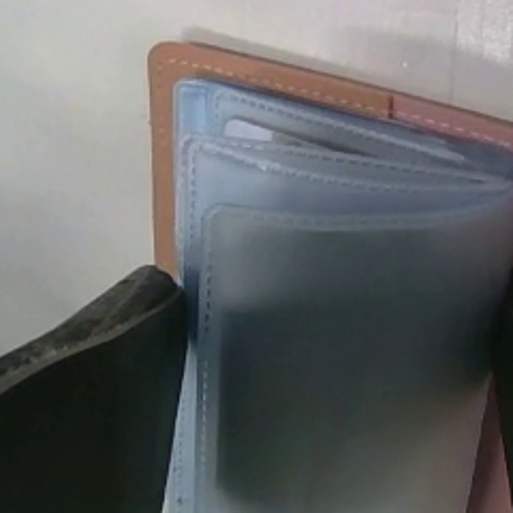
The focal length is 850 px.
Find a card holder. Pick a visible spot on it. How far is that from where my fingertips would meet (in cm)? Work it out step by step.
Where the fingertips would meet: pixel (345, 299), depth ≈ 14.9 cm
Card holder: pixel (345, 242), depth ≈ 12.1 cm
Forward = object depth - fingertip depth = 12.1 - 14.9 = -2.8 cm
Right of the fingertips ≈ 0.0 cm
Down from the fingertips ≈ -1.2 cm
Straight-line distance = √(forward² + right² + down²) = √((-2.8)² + 0.0² + (-1.2)²) = 3.0 cm
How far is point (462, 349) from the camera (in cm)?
13.6
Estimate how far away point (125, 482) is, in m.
0.103
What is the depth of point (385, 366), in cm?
12.9
